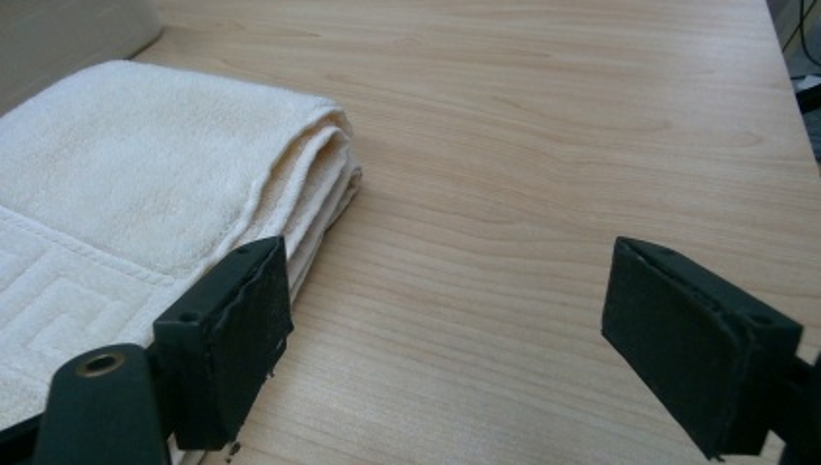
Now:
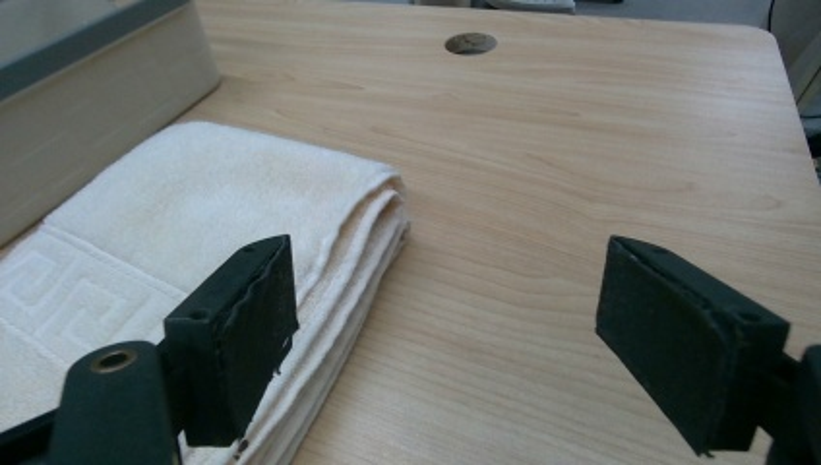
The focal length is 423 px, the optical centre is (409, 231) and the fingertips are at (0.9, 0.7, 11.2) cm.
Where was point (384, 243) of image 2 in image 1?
[326, 186]
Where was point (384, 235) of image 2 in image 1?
[327, 178]
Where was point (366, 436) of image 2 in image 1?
[306, 400]
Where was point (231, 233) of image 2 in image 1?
[148, 178]
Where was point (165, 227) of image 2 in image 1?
[70, 174]
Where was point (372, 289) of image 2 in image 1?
[314, 238]
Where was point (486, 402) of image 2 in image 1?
[441, 357]
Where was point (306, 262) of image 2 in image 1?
[233, 207]
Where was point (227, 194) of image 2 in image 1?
[146, 136]
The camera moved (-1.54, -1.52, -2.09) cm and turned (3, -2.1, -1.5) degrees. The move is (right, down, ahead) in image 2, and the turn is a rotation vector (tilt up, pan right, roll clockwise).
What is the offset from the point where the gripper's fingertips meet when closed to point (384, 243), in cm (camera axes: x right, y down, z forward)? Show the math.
Match in image 1: (326, 186)
Lens distortion: small
With the camera's turn undone = (326, 186) rotated by (-3, 2.1, 1.5) degrees = (343, 207)
Disparity in x = 343 - 384 = -41 px
Pixels from centre = 343 - 409 = -66 px
Depth = (focal length × move right - pixels from centre × move ahead) / disparity = (423 × (-1.54) - (-66) × (-2.09)) / (-41) = (-651.42 - 137.94) / (-41) = -789.36 / (-41) = 19.3 cm
Right of the camera = (x - centre x) × depth / focal length = (384 - 409) × 19.3 / 423 = -1.1 cm
Down from the camera = (y - centre y) × depth / focal length = (243 - 231) × 19.3 / 423 = 0.5 cm
From the fingertips = (right, down, depth) - fingertips = (-1.1, 0.5, 19.3) - (0.9, 0.7, 11.2) = (-2.0, -0.2, 8.1) cm
Between the fingers? no
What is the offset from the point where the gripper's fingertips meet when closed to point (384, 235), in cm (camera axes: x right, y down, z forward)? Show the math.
Match in image 1: (327, 178)
Lens distortion: small
With the camera's turn undone = (327, 178) rotated by (-3, 2.1, 1.5) degrees = (344, 199)
Disparity in x = 344 - 384 = -40 px
Pixels from centre = 344 - 409 = -65 px
Depth = (focal length × move right - pixels from centre × move ahead) / disparity = (423 × (-1.54) - (-65) × (-2.09)) / (-40) = (-651.42 - 135.85) / (-40) = -787.27 / (-40) = 19.7 cm
Right of the camera = (x - centre x) × depth / focal length = (384 - 409) × 19.7 / 423 = -1.2 cm
Down from the camera = (y - centre y) × depth / focal length = (235 - 231) × 19.7 / 423 = 0.2 cm
From the fingertips = (right, down, depth) - fingertips = (-1.2, 0.2, 19.7) - (0.9, 0.7, 11.2) = (-2.1, -0.5, 8.5) cm
Between the fingers? no
